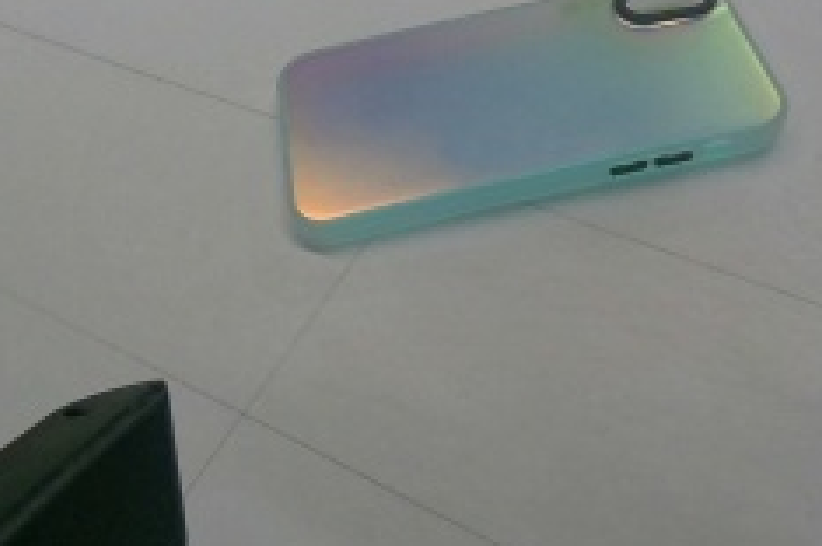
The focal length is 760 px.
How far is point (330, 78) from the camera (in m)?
0.24
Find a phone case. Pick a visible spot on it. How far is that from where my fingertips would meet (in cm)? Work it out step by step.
Where the fingertips would meet: at (538, 414), depth ≈ 11.2 cm
Phone case: at (466, 117), depth ≈ 23.6 cm
Ahead = object depth - fingertip depth = 23.6 - 11.2 = 12.4 cm
Right of the fingertips ≈ -1.2 cm
Down from the fingertips ≈ -8.5 cm
Straight-line distance = √(ahead² + right² + down²) = √(12.4² + (-1.2)² + (-8.5)²) = 15.1 cm
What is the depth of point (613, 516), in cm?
17.8
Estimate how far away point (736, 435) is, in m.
0.18
